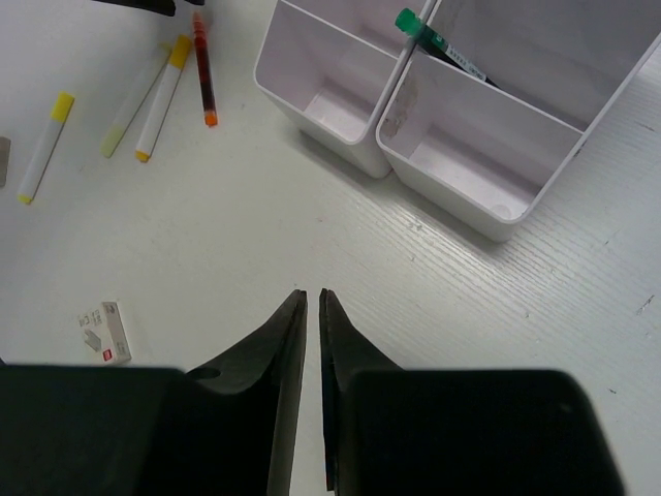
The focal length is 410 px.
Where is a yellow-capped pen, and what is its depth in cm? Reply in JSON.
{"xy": [65, 100], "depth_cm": 41.8}
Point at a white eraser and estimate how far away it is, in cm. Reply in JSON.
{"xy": [101, 330], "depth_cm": 34.8}
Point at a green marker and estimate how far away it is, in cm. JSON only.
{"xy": [409, 23], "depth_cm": 19.5}
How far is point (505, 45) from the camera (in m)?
0.239
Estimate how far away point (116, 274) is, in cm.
37.1
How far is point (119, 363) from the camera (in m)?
0.348
